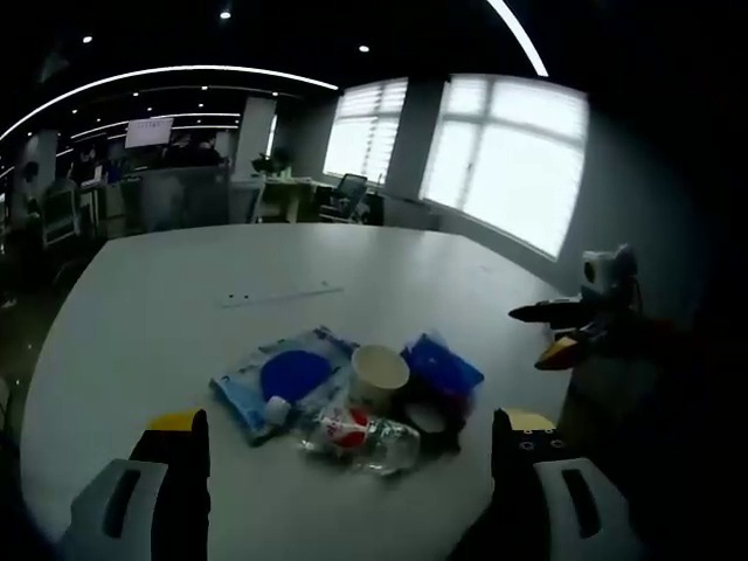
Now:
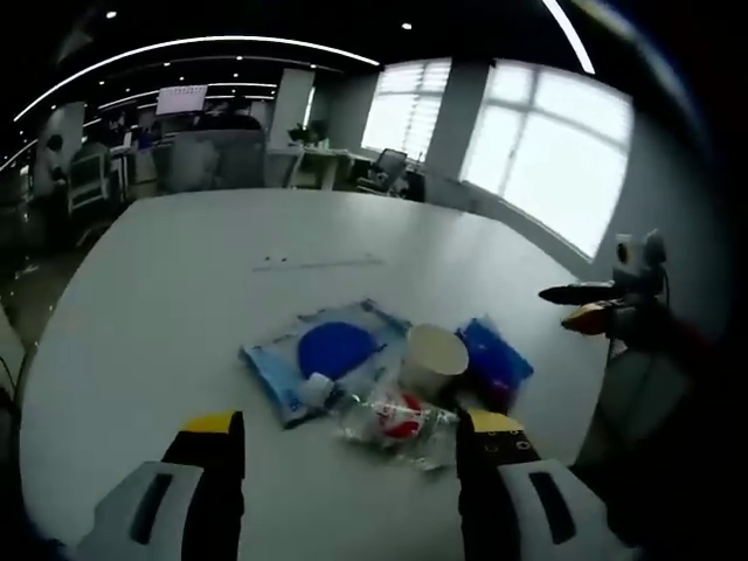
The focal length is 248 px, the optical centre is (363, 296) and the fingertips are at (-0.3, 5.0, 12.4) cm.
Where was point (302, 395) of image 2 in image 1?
[264, 415]
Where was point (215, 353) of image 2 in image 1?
[189, 384]
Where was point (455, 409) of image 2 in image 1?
[403, 418]
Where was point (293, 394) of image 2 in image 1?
[258, 415]
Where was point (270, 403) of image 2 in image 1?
[239, 425]
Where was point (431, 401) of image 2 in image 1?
[377, 413]
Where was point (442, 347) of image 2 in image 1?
[384, 365]
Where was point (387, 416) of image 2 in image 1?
[335, 428]
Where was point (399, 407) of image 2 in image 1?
[346, 420]
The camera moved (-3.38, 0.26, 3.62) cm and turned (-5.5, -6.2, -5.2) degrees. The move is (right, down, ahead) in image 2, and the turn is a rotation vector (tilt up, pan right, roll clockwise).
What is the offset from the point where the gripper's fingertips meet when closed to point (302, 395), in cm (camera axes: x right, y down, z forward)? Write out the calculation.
Match in image 1: (264, 415)
Lens distortion: too large to triangulate
Estimated depth ≈ 23.3 cm
Right of the camera ≈ -6.2 cm
Down from the camera ≈ 10.0 cm
From the fingertips = (right, down, depth) − fingertips = (-6.2, 10.0, 23.3) − (-0.3, 5.0, 12.4) = (-5.9, 5.0, 10.9) cm
Between the fingers? no
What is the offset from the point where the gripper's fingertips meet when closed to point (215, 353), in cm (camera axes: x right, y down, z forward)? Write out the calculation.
Match in image 1: (189, 384)
Lens distortion: too large to triangulate
Estimated depth ≈ 26.5 cm
Right of the camera ≈ -18.5 cm
Down from the camera ≈ 7.1 cm
From the fingertips = (right, down, depth) − fingertips = (-18.5, 7.1, 26.5) − (-0.3, 5.0, 12.4) = (-18.2, 2.1, 14.1) cm
Between the fingers? no
